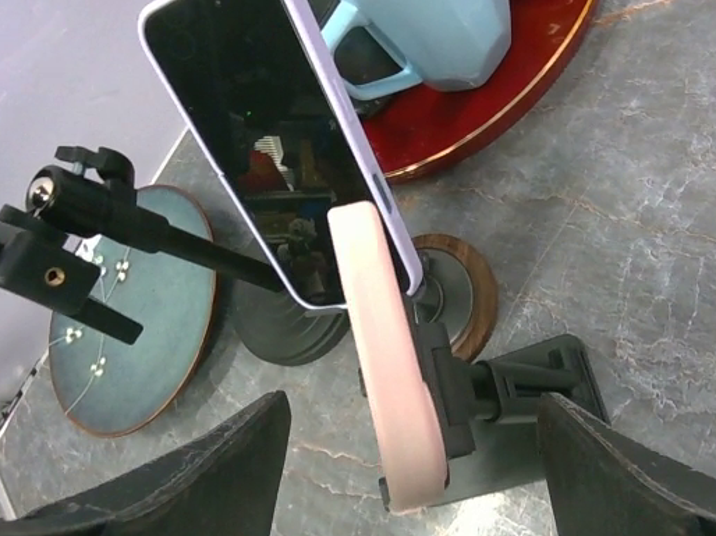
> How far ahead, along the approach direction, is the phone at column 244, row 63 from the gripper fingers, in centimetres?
About 13.5 centimeters along the axis.
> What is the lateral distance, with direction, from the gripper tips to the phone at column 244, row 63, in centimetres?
From here, 6.5 centimeters left.
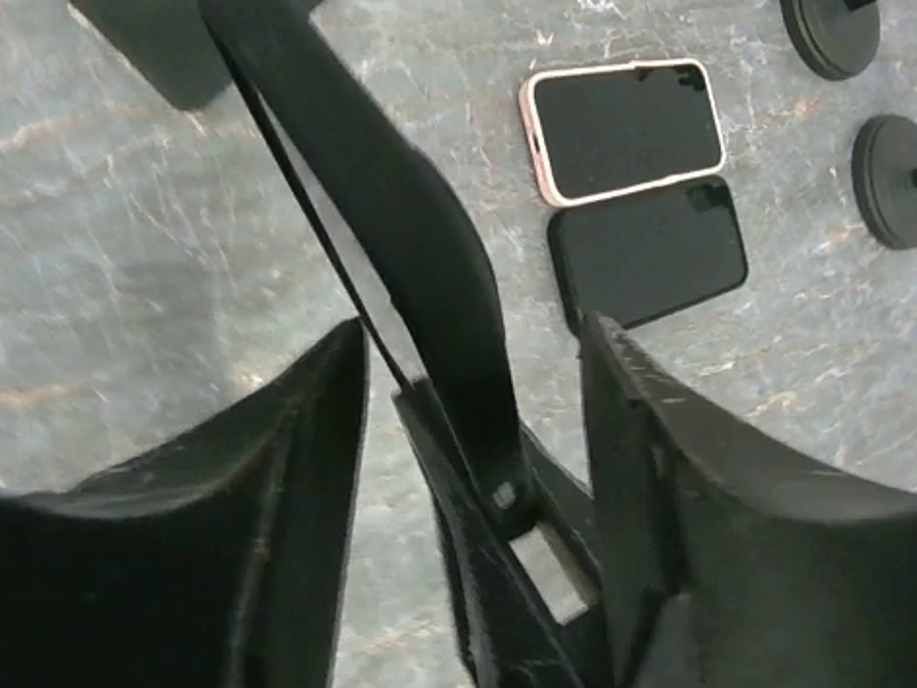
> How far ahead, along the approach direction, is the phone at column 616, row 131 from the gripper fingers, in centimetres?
About 25.5 centimeters along the axis.
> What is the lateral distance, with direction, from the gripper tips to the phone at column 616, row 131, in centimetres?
From here, 8.1 centimeters right.
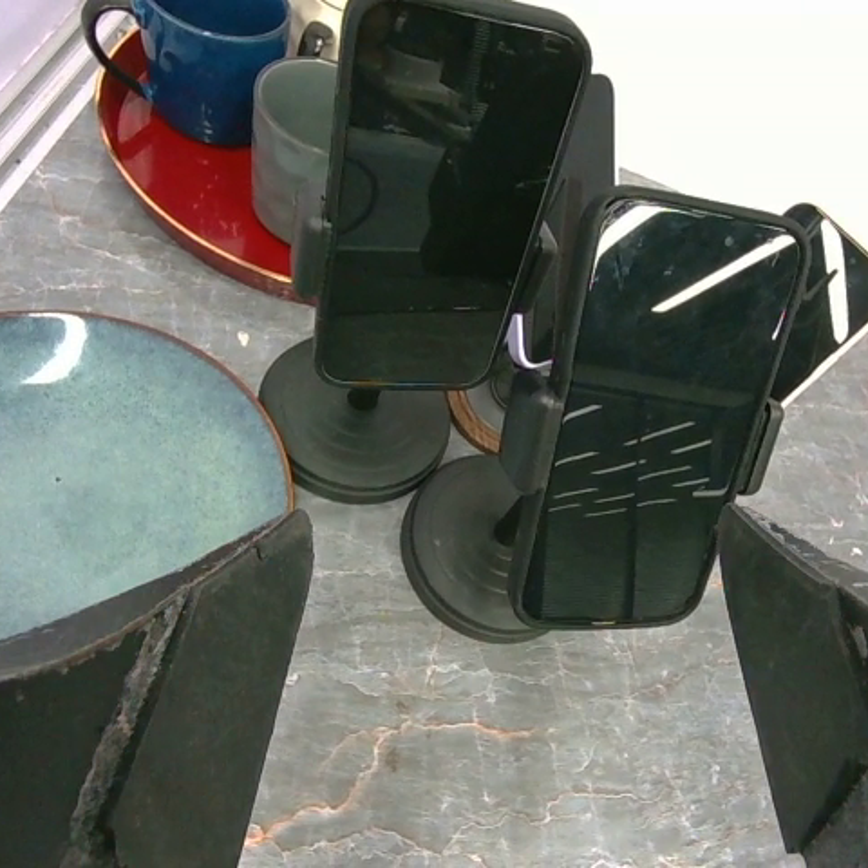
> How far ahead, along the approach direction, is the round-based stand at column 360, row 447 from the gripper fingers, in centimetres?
About 16.6 centimeters along the axis.
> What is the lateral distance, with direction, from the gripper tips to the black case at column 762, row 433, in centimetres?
From here, 8.4 centimeters right.
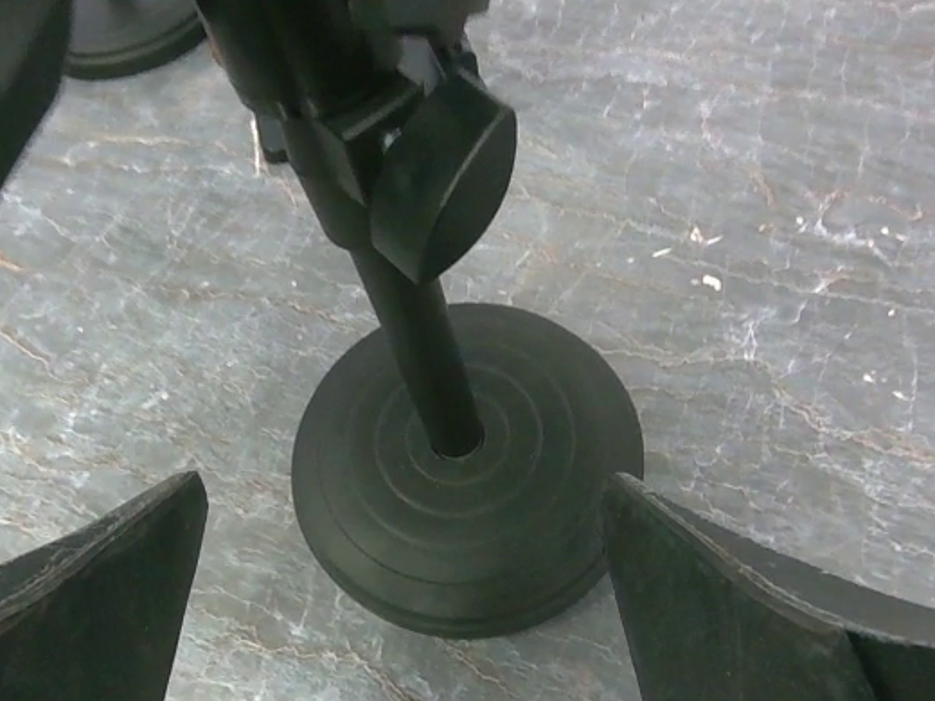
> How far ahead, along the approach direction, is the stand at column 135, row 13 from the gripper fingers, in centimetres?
About 34.9 centimeters along the axis.
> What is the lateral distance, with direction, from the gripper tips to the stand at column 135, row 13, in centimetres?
From here, 15.5 centimeters left.
